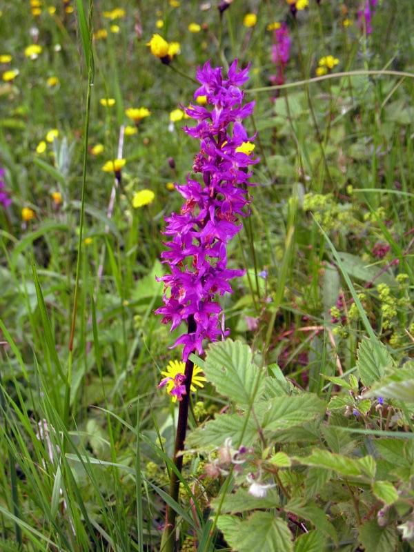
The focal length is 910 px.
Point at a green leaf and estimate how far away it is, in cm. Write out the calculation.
Position in the image: (340, 463)
Edge pixels: (296, 457), (375, 469)
Size in the image = sqrt((375 - 296)^2 + (469 - 457)^2) = 80 px
True size: about 4.0 cm
Depth = focal length * true size / size in the image = 910 * 4.0 / 80 = 45.5 cm
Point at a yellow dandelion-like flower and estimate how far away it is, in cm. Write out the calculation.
Position in the image: (179, 379)
Edge pixels: (159, 382), (203, 376)
Size in the image = sqrt((203 - 159)^2 + (382 - 376)^2) = 44 px
True size: about 2.9 cm
Depth = focal length * true size / size in the image = 910 * 2.9 / 44 = 60.0 cm
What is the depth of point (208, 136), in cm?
51.9
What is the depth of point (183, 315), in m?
0.535
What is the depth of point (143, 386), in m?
0.796
